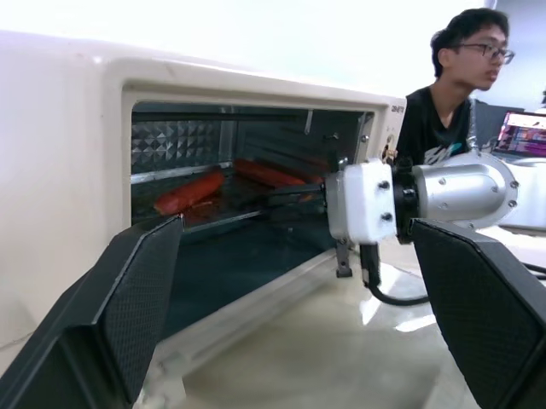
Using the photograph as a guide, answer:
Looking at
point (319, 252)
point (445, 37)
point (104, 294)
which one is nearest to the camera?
point (104, 294)

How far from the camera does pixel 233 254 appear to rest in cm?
36.2

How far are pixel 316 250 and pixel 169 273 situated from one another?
0.32 m

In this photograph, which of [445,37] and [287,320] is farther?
[445,37]

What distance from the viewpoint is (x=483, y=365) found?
69 millimetres

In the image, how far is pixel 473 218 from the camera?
0.24m

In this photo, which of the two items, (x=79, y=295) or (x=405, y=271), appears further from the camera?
(x=405, y=271)

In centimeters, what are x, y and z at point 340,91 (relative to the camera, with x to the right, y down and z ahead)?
(4.9, -8.1, 23.9)

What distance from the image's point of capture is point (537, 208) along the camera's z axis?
281 mm

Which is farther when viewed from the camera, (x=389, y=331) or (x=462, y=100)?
(x=462, y=100)

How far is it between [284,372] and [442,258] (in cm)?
20.3

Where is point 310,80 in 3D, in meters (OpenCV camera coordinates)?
(0.024, -0.081, 0.216)

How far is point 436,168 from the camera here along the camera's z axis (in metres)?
0.24

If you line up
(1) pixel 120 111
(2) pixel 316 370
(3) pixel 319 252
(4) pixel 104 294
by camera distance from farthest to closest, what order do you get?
(3) pixel 319 252 → (2) pixel 316 370 → (1) pixel 120 111 → (4) pixel 104 294

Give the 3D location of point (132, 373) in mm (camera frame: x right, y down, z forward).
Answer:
(-28, 34, 67)

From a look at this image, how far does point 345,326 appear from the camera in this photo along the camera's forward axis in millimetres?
307

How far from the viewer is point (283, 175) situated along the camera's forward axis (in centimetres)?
45.3

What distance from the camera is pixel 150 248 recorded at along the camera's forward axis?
3.01 inches

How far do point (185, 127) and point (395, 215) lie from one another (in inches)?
12.91

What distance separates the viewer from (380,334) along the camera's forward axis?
304mm

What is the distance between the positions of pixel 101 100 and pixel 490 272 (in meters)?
0.14

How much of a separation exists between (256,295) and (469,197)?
0.576 ft

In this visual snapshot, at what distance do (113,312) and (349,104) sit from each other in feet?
0.79
